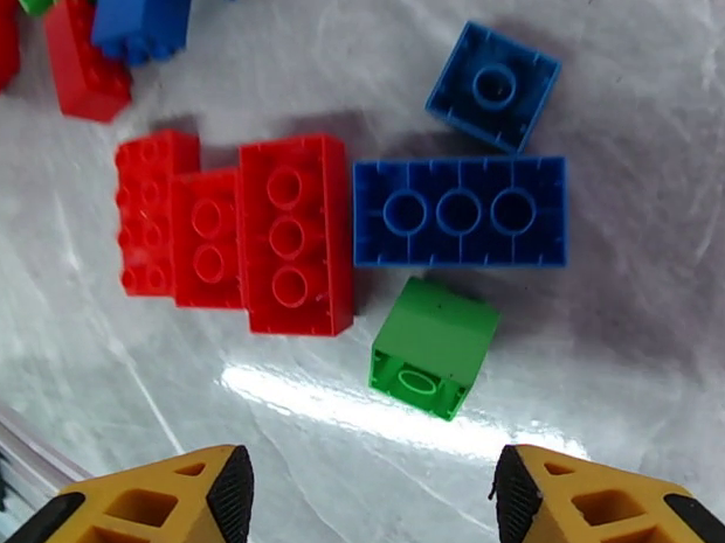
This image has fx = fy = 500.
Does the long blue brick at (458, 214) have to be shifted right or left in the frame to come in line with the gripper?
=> Left
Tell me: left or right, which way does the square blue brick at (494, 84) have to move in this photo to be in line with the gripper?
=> Left
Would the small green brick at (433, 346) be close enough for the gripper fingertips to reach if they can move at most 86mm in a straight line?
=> Yes
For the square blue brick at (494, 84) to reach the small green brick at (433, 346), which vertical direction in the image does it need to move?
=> Down
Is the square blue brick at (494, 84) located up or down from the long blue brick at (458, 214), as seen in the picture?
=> Up
